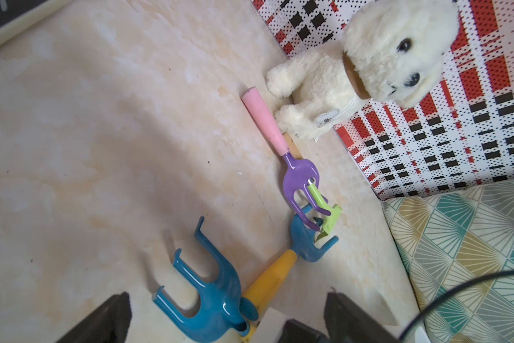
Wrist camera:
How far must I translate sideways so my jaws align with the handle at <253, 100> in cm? 3.9 cm right, more or less.
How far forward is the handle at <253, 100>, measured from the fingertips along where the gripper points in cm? Around 25.7 cm to go.
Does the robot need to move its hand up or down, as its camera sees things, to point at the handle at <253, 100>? That's a move up.
